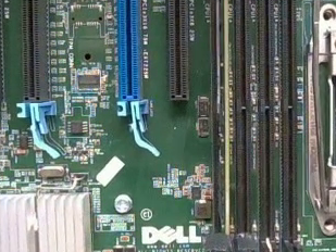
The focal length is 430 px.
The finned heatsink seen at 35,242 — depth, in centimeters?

19.2 cm

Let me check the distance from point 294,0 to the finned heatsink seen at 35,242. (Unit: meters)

0.154 m

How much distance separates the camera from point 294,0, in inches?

7.2 in

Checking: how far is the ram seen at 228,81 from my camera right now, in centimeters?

17.9 cm

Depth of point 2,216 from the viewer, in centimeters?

19.1 cm

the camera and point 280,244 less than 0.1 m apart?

No

